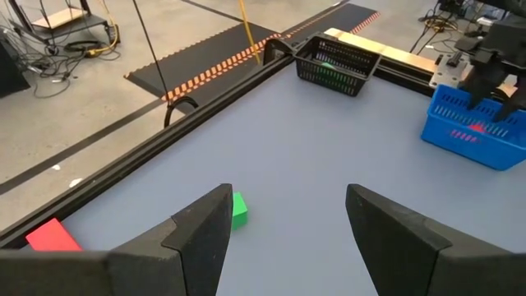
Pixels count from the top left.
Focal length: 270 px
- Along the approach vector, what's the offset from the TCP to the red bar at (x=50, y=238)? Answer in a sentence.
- Along the tool axis, the red bar at (x=50, y=238) sits beyond the tool tip by 133 mm.
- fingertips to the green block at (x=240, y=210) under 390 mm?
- yes
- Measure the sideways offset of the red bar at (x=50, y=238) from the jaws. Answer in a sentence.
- Relative to the jaws, the side-to-side position of the red bar at (x=50, y=238) is 238 mm left.
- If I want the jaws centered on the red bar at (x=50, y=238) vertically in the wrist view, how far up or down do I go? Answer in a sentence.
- To line the gripper up with the red bar at (x=50, y=238) in its own frame, it must move 127 mm down.
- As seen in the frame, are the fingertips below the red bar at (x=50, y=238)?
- No.
